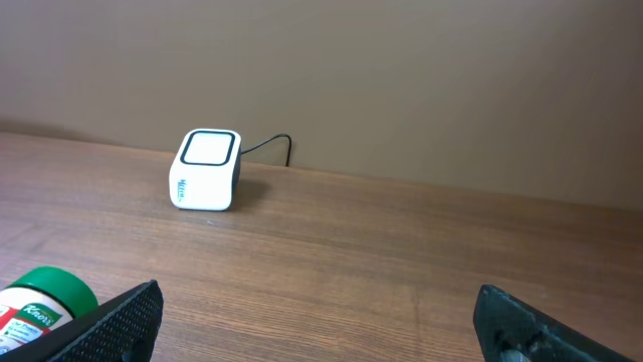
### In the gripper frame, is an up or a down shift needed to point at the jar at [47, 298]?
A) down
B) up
A

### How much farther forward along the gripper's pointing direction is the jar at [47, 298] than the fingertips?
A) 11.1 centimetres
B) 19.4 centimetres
A

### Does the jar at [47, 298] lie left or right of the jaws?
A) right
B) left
B

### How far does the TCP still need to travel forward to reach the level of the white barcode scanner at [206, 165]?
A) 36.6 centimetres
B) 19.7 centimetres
A

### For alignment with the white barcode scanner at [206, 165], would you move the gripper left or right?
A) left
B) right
A

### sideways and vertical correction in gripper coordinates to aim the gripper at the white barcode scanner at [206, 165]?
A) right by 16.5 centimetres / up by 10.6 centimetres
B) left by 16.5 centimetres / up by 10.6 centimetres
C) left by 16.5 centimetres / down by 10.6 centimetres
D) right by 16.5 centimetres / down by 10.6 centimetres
C

